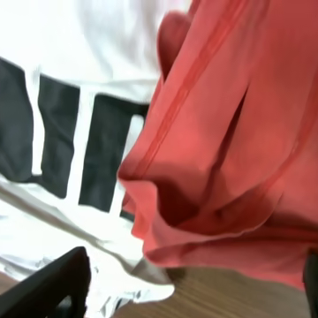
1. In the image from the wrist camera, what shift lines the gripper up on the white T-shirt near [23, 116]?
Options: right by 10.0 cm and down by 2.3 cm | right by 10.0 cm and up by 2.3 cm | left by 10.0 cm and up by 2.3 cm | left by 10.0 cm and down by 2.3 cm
left by 10.0 cm and up by 2.3 cm
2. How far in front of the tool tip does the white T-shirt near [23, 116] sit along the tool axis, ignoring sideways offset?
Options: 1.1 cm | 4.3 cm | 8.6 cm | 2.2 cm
8.6 cm
